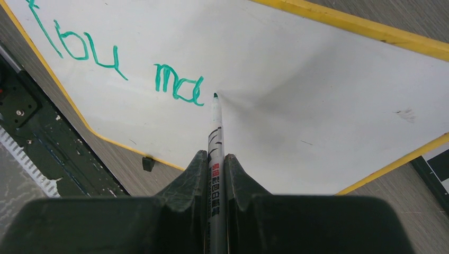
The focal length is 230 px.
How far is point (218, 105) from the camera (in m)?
0.170
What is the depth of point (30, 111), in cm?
39.4
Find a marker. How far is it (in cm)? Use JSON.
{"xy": [215, 227], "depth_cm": 9.3}
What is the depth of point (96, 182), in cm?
40.4
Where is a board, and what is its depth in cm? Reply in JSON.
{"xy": [334, 97], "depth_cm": 15.2}
